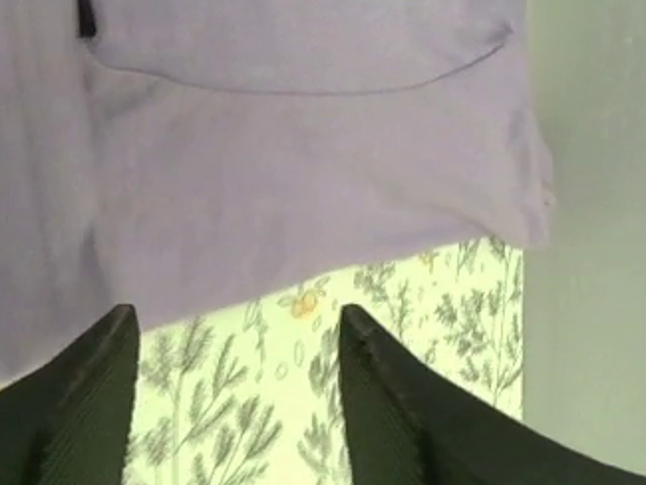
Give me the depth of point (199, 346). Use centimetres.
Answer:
30.7 cm
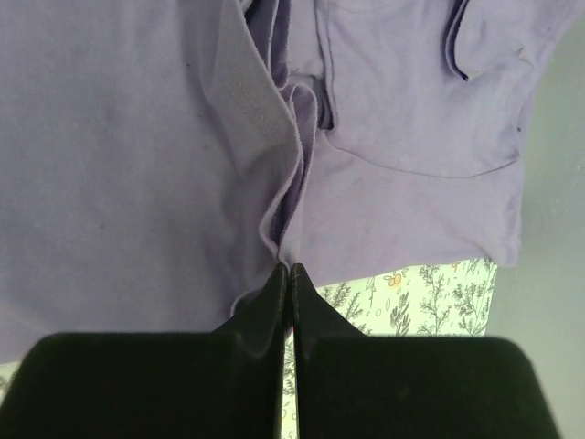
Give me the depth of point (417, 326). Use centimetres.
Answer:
32.8 cm
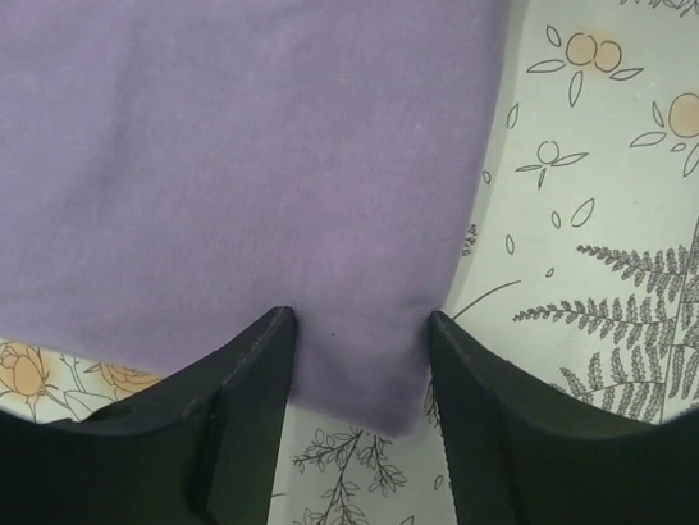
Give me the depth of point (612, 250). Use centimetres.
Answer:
14.7 cm
